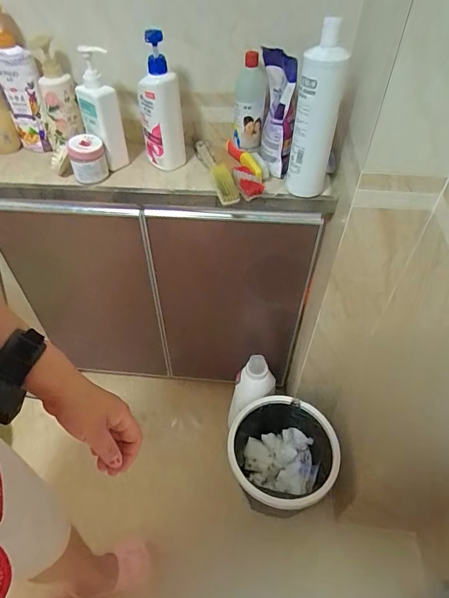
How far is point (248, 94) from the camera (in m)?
0.77
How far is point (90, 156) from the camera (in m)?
0.77
